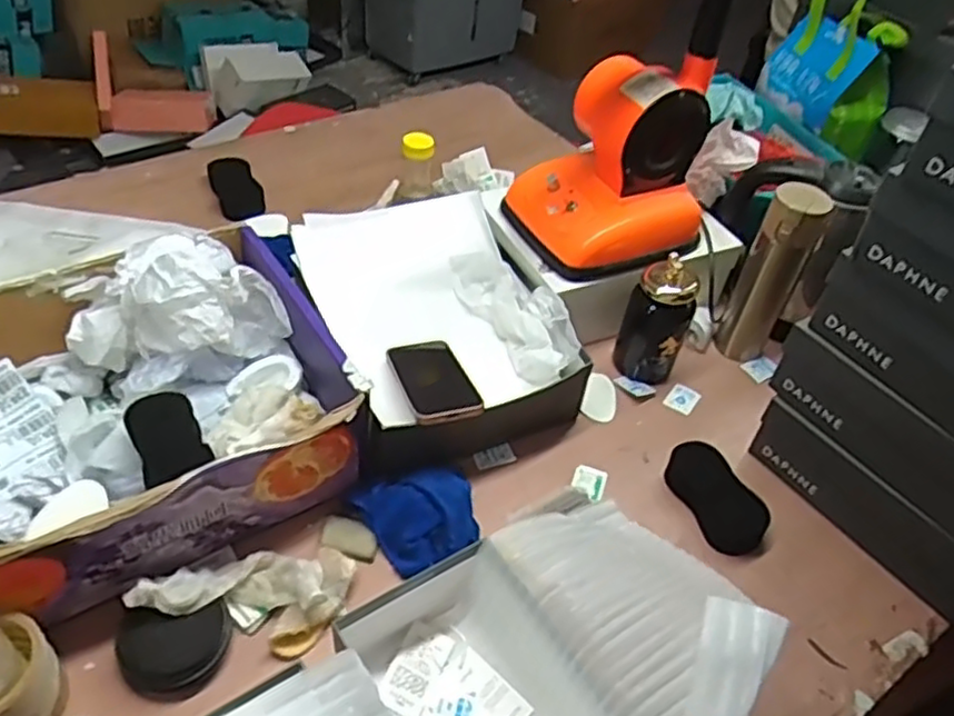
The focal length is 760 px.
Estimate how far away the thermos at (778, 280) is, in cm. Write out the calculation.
Opposite edges: (812, 185), (733, 361)
Physical size across the view ≈ 24.3 cm
Size in pixels = √((812 − 733)² + (361 − 185)²) = 193 px
Depth = focal length × physical size / size in pixels = 760 × 24.3 / 193 = 95.7 cm
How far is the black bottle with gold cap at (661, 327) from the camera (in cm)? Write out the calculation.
Opposite edges: (679, 256), (632, 380)
Physical size across the view ≈ 16.2 cm
Size in pixels = √((679 − 632)² + (380 − 256)²) = 133 px
Depth = focal length × physical size / size in pixels = 760 × 16.2 / 133 = 92.6 cm
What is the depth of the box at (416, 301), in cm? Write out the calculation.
Opposite edges: (409, 202), (487, 448)
Physical size across the view ≈ 30.8 cm
Size in pixels = √((487 − 409)² + (448 − 202)²) = 258 px
Depth = focal length × physical size / size in pixels = 760 × 30.8 / 258 = 90.7 cm
